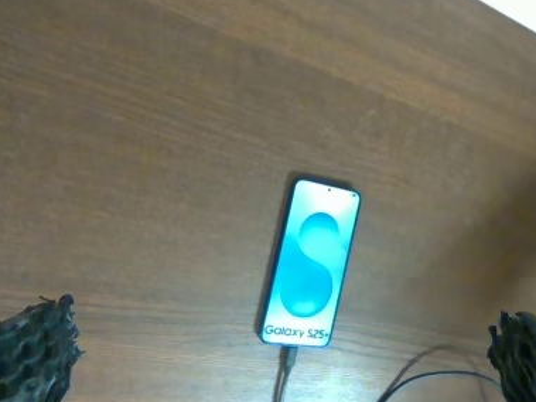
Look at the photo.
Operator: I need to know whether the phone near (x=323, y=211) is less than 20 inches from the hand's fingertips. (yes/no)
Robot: Yes.
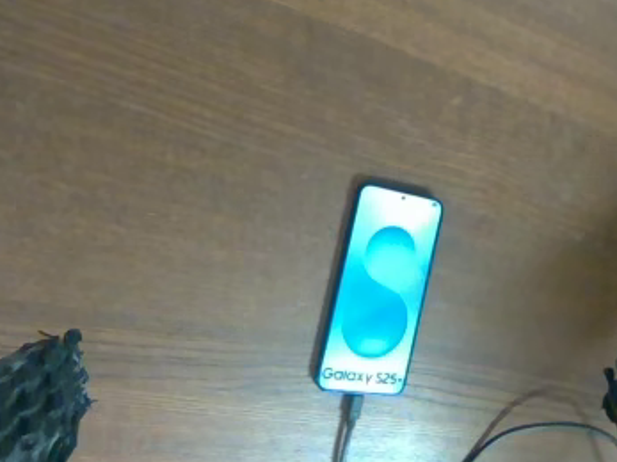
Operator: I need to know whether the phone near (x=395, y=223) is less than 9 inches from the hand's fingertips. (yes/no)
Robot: No.
